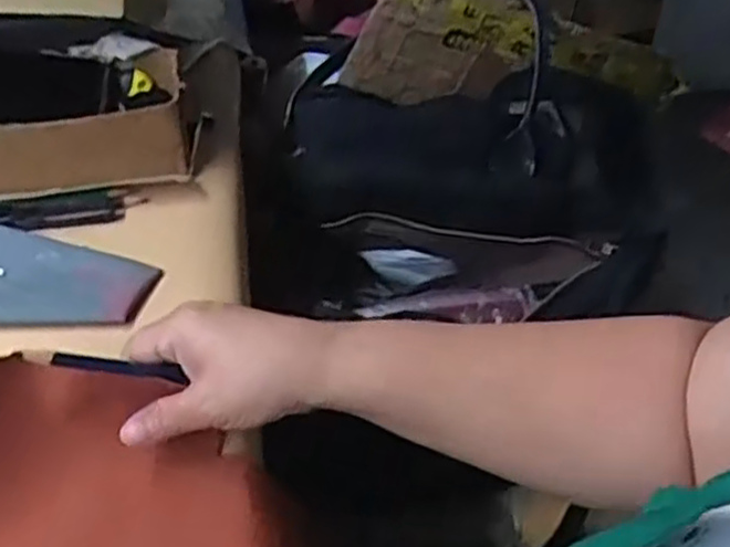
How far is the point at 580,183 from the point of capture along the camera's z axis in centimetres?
74.7

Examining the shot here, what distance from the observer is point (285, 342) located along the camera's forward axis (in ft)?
1.230

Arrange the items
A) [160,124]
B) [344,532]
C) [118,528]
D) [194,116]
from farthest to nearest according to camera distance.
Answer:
1. [344,532]
2. [194,116]
3. [160,124]
4. [118,528]

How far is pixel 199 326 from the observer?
0.381 m

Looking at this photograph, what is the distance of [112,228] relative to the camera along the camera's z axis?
1.801 ft

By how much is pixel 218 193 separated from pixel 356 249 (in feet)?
0.649

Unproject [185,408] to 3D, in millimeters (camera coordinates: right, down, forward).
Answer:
(-83, 63, 372)

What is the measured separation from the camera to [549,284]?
0.739m

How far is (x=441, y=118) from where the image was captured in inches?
27.90

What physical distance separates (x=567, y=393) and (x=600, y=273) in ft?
1.054

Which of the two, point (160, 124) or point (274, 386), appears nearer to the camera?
point (274, 386)

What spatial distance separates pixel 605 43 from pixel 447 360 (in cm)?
56.1

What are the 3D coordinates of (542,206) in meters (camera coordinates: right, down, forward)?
(0.149, -0.057, 0.723)

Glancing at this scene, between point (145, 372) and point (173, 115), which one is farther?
point (173, 115)

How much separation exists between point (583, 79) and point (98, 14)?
1.532 ft

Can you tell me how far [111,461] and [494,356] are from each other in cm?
18.7

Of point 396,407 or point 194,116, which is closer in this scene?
point 396,407

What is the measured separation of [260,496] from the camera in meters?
0.403

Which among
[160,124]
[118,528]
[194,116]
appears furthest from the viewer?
[194,116]

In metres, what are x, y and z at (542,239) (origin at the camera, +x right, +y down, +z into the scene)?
(0.152, -0.029, 0.733)

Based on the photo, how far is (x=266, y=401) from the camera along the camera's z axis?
0.373 metres

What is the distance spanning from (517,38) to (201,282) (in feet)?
1.339

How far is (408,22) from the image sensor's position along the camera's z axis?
75.9 cm
